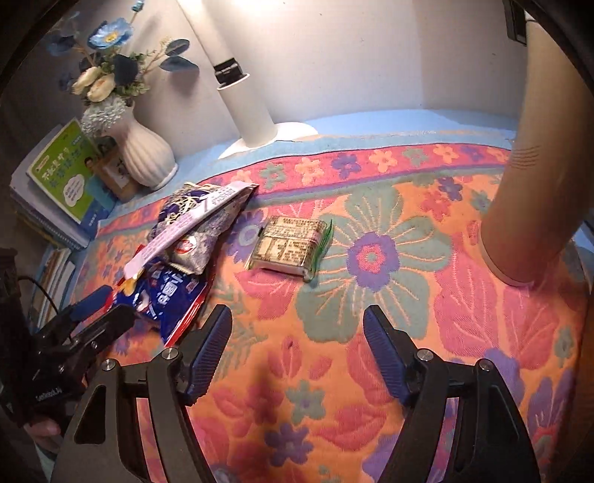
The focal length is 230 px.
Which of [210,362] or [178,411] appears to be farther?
[210,362]

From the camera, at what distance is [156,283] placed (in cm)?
17.3

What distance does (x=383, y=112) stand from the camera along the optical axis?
298 millimetres

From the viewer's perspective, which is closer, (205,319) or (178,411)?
(178,411)

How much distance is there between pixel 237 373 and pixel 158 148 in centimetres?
38.4

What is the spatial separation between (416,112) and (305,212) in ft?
0.849

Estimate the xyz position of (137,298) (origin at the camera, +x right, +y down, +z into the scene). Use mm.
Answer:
(-142, 50, 163)

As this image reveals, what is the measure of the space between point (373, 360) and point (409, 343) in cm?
5.6

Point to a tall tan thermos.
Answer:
[527,185]

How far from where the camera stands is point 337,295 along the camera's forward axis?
0.517ft

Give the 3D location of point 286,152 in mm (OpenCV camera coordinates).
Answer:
(-11, -95, 232)

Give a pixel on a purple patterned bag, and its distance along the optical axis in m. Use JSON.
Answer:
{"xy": [208, 226], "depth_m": 0.192}

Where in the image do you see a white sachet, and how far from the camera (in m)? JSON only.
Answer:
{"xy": [177, 226], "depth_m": 0.178}

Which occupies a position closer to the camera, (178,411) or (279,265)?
(178,411)

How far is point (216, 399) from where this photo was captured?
0.442 feet

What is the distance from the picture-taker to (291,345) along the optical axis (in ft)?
0.483

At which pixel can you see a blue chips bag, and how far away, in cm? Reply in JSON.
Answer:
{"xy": [172, 298], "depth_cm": 16.7}

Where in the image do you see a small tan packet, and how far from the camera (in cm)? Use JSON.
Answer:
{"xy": [288, 247], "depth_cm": 17.1}

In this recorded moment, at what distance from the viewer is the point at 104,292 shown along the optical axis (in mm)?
171

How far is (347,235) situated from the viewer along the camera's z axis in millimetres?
182

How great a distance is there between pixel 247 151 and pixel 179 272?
175 millimetres

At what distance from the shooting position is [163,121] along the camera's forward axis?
1.133ft
